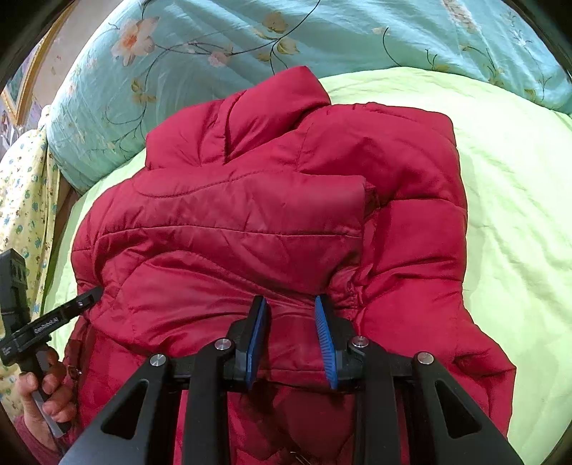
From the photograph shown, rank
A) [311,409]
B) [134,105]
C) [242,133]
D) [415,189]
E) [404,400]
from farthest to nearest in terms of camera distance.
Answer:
1. [134,105]
2. [242,133]
3. [415,189]
4. [311,409]
5. [404,400]

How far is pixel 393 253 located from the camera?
10.0 cm

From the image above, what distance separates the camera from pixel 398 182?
0.341ft

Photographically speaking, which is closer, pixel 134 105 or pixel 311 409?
pixel 311 409

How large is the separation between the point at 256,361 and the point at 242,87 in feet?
1.188

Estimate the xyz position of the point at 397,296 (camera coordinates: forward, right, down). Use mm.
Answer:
(93, 50, 24)

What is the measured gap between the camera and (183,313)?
0.108 m

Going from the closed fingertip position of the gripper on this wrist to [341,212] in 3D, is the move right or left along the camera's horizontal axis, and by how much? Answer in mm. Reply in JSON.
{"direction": "right", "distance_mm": 22}

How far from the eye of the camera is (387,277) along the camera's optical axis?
97mm

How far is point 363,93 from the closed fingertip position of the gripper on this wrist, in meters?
0.256

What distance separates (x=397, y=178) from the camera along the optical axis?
0.103 metres

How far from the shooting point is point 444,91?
17.8 cm

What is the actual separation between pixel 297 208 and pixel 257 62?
11.60 inches

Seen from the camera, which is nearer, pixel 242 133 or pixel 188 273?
pixel 188 273

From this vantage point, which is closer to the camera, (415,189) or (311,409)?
(311,409)

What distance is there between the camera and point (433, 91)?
18.3 cm

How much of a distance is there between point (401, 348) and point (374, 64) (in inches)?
13.65

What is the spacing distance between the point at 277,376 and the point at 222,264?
64mm

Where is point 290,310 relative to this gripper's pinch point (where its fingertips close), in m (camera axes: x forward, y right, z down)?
(-0.018, -0.001, -0.002)

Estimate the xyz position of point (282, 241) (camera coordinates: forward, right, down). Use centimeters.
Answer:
(10.4, -0.4, -0.1)

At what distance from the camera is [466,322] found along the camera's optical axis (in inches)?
3.00

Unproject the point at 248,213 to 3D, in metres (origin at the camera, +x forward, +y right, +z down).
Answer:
(0.108, -0.021, -0.016)

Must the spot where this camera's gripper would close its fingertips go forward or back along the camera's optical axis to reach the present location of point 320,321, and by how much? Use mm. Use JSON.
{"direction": "back", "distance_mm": 35}

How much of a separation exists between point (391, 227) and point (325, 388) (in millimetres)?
84

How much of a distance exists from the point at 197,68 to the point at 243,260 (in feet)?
1.102

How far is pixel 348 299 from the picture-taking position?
10.3 centimetres

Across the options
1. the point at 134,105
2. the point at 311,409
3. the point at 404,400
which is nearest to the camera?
the point at 404,400
